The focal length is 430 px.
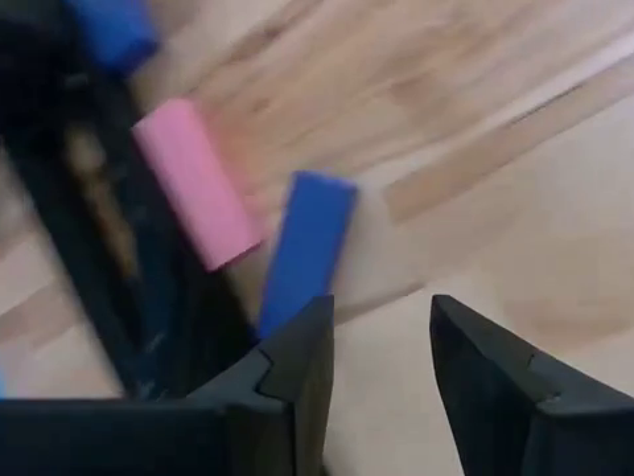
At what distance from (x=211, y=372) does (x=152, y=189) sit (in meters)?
0.089

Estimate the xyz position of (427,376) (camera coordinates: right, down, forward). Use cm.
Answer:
(4.9, 6.1, 18.6)

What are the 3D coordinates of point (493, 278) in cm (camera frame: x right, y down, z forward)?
(7.2, 1.6, 16.8)

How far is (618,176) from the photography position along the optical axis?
14.6 cm

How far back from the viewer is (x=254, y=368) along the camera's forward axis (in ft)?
0.223

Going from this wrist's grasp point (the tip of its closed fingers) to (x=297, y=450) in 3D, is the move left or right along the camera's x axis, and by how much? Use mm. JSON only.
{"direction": "left", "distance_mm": 21}

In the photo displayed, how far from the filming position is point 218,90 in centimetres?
20.6

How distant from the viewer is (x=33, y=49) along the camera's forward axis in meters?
0.173

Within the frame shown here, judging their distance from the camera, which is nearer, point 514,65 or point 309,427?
point 309,427

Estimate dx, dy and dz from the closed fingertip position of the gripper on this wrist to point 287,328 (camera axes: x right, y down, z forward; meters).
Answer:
(-0.024, -0.002, -0.024)

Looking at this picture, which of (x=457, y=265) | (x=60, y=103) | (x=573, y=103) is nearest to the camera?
(x=573, y=103)

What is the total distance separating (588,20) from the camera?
143 mm

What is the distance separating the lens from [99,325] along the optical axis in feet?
0.757

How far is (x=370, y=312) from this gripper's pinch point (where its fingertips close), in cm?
8.5

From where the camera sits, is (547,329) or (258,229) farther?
(258,229)

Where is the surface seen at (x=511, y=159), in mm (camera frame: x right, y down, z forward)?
(75, -30, 159)

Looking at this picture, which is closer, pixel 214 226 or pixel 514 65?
pixel 514 65

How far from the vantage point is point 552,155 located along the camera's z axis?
15.3 centimetres

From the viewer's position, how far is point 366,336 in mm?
194

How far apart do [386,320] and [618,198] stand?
4.05 inches

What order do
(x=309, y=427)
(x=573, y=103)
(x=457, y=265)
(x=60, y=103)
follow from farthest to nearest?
(x=60, y=103) → (x=457, y=265) → (x=573, y=103) → (x=309, y=427)

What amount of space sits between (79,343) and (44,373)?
4.6 centimetres

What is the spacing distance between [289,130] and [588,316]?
0.145 meters

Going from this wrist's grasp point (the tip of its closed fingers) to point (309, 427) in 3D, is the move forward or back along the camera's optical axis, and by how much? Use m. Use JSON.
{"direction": "back", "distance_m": 0.038}

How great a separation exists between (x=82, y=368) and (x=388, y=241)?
20.7 centimetres

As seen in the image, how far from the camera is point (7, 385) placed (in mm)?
305

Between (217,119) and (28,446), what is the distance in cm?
18.8
